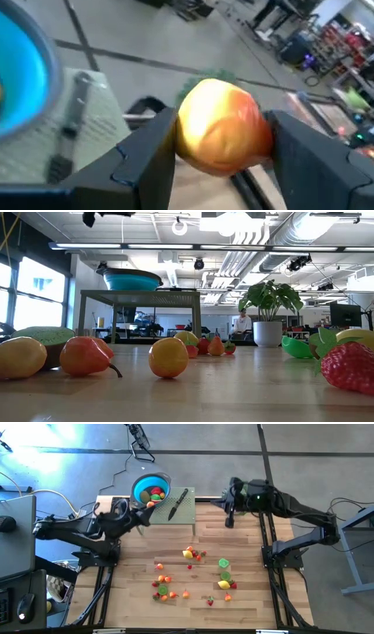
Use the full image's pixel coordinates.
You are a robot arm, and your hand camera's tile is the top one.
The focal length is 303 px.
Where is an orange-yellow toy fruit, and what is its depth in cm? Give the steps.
Position in the image: (218, 128)
Endpoints: (224, 81), (224, 176)
Size in pixels = 176 − 81 = 95 px
True size ≈ 2.8 cm
Distance from the camera = focal length × true size ÷ size in pixels = 303 × 2.8 ÷ 95 = 8.9 cm
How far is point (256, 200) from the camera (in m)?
0.719
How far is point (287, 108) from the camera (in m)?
1.716
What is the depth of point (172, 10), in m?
4.346
